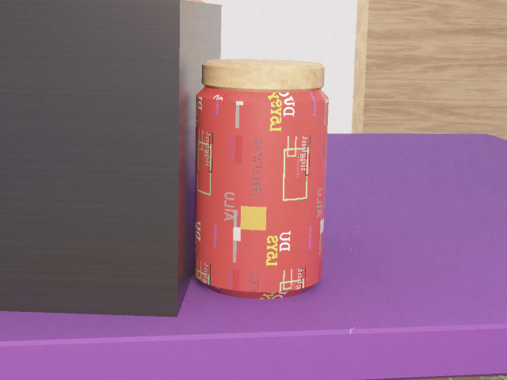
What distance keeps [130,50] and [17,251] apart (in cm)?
12.6

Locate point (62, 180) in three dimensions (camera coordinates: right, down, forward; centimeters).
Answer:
(-10.2, -0.5, 49.4)

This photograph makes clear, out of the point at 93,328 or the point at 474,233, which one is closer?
the point at 93,328

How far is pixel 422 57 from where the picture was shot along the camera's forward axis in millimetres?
2316

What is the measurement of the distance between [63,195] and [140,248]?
0.05 meters

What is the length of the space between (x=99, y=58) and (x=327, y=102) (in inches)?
5.48

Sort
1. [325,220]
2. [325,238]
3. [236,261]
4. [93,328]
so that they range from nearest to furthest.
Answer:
[93,328] → [236,261] → [325,238] → [325,220]

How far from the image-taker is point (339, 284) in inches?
22.63

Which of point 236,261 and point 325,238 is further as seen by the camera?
point 325,238

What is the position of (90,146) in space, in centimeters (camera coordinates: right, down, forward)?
(-8.6, -2.3, 49.0)

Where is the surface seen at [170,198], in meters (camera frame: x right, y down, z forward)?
(-0.044, 0.004, 0.494)

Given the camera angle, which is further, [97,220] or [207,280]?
[207,280]

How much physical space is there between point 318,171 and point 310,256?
50 mm

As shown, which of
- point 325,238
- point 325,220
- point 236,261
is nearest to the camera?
point 236,261

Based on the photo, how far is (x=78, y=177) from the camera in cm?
49.4

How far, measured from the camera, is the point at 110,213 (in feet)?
1.63

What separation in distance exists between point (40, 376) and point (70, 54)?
16.6cm

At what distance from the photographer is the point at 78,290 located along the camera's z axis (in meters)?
0.51

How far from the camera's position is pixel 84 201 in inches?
19.53

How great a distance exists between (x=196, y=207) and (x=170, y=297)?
7.1 centimetres

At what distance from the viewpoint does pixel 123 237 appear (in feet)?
1.64

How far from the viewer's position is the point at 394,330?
0.50m

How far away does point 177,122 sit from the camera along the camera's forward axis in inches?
19.14
